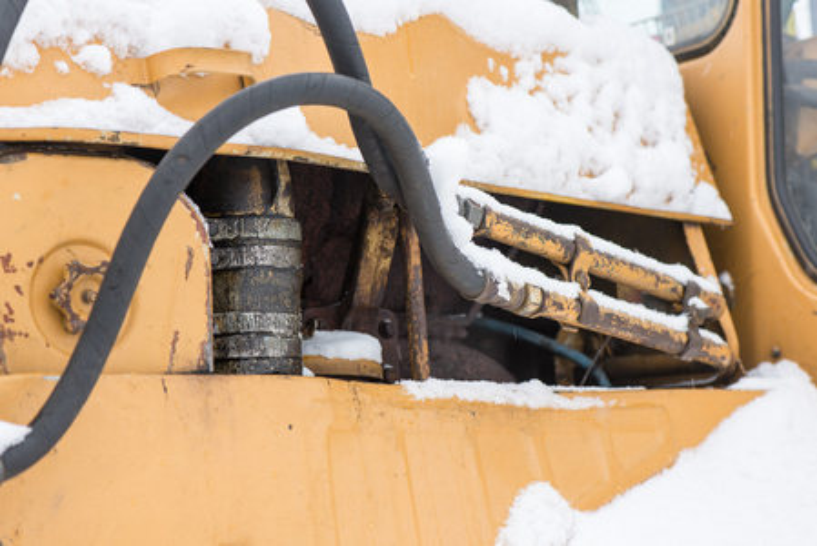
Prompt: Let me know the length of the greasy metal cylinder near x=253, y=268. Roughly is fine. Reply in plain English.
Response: Lengthwise, the greasy metal cylinder near x=253, y=268 comes in at around 23 cm.

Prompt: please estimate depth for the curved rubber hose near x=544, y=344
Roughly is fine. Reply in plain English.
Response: The distance from the camera to the curved rubber hose near x=544, y=344 comes out to 245 cm.

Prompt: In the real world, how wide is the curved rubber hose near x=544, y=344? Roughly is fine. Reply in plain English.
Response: The curved rubber hose near x=544, y=344 measures 2 cm across.

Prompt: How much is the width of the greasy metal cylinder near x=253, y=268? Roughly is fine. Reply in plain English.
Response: The width across the greasy metal cylinder near x=253, y=268 works out to 10 cm.

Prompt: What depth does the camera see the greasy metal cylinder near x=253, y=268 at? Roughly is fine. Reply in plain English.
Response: The estimated depth of the greasy metal cylinder near x=253, y=268 from the camera is 173 cm.

